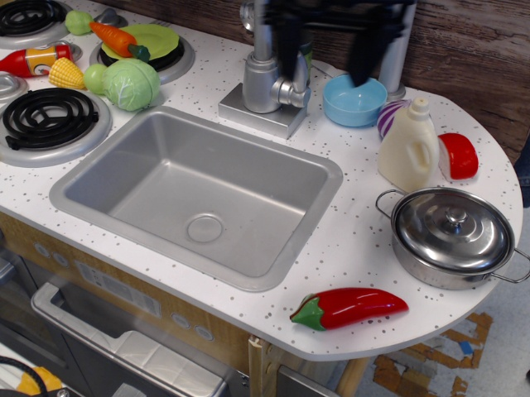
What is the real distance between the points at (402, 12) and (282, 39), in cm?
8.4
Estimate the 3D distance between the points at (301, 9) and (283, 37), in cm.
2.4
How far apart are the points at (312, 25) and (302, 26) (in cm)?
0.7
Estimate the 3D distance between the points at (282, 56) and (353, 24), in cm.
5.3
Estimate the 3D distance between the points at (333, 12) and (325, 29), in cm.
1.2
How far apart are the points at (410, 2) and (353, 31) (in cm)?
4.1
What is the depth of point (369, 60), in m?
0.358
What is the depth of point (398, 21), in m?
0.349
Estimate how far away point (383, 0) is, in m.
0.330
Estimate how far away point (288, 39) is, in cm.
33.8
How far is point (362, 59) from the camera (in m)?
0.363
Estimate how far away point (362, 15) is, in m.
0.350
